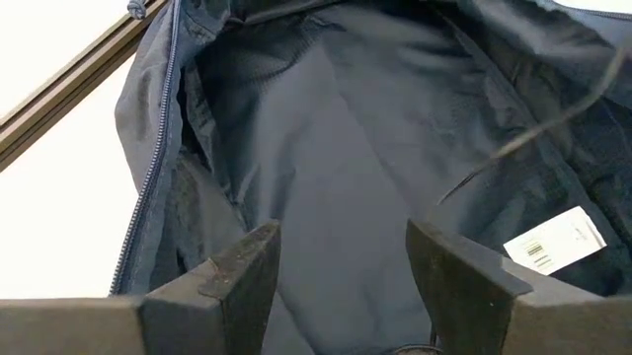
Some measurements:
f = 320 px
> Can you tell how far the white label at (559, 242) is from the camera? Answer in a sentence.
The white label at (559, 242) appears at a camera distance of 22.6 cm.
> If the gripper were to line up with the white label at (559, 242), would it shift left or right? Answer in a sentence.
In this image, the white label at (559, 242) sits on the gripper's right.
